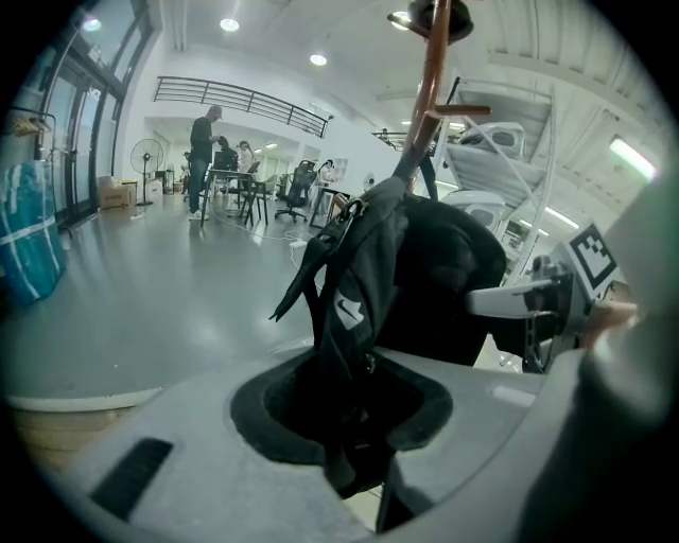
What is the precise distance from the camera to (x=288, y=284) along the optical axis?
1.174 metres

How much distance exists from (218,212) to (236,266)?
189.1cm

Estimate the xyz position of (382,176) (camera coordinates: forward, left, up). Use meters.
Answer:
(4.190, -1.247, 2.652)

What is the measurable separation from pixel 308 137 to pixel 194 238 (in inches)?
229.50

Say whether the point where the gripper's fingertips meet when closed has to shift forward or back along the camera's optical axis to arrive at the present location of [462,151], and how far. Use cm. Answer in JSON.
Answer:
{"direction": "forward", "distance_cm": 52.5}

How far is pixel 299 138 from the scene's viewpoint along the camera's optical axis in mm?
4845

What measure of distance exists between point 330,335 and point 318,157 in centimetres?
723.3

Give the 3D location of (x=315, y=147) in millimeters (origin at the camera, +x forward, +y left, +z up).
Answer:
(5420, 944, 4750)

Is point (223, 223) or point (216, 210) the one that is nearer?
point (223, 223)

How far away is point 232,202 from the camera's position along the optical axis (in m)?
2.667

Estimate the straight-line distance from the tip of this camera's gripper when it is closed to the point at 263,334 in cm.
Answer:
82.5

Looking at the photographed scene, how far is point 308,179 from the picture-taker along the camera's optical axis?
2617 millimetres

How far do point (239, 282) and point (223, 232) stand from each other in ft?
3.674

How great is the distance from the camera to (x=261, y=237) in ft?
6.105

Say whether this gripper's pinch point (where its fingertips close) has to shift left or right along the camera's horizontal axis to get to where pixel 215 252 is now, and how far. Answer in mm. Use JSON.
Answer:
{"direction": "left", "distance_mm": 1196}

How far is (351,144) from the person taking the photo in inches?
176.42

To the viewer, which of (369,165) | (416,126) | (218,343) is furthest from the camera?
(369,165)

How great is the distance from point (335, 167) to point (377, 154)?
1498 millimetres

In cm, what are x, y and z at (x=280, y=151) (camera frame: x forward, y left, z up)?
(470.0, 207.0, 411.0)

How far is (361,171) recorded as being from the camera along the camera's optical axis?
442.8 cm

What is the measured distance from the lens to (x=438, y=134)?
0.630 meters

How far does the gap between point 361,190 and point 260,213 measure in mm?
3134

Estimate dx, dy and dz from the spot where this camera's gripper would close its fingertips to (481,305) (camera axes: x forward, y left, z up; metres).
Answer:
(0.016, -0.133, 0.015)

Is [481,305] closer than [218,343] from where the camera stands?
Yes

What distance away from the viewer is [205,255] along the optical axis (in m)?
1.235

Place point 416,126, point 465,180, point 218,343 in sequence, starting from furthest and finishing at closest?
point 465,180, point 218,343, point 416,126
